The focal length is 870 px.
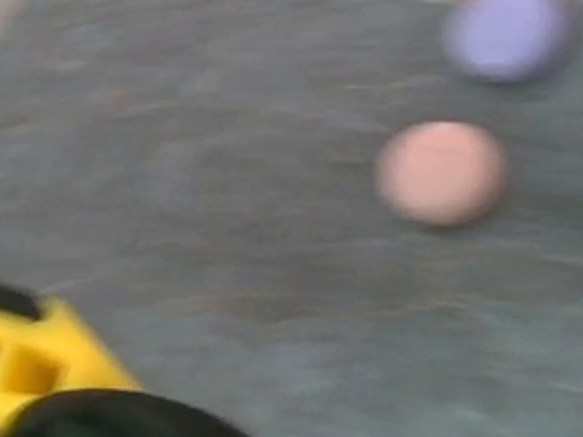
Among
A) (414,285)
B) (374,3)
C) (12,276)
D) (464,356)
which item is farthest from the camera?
(12,276)

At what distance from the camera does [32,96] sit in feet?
1.982

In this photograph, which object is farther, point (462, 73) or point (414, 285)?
point (462, 73)

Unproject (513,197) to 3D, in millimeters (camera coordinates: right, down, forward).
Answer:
(97, -10, 393)

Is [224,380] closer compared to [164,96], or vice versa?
[224,380]

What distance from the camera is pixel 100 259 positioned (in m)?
0.500

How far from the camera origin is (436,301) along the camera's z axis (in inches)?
15.35

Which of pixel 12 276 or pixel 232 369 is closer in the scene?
pixel 232 369

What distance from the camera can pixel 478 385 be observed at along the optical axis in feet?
1.201

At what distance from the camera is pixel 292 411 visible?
1.313 ft

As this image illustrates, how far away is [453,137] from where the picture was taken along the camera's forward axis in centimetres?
39.6

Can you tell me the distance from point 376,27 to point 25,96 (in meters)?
0.275

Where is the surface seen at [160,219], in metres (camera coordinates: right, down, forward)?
(-0.076, 0.000, 0.490)

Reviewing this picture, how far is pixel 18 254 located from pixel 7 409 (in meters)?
0.403

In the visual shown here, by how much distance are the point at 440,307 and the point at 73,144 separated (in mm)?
283

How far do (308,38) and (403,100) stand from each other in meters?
0.082

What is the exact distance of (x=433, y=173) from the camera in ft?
1.292

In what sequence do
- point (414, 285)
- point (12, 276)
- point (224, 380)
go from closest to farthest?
point (414, 285) → point (224, 380) → point (12, 276)

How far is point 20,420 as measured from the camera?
139 millimetres

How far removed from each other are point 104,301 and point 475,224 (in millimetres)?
212

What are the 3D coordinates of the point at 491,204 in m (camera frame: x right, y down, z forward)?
(0.088, -0.007, 0.397)

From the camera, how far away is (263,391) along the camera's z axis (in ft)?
1.351

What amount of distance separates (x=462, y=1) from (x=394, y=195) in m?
0.121
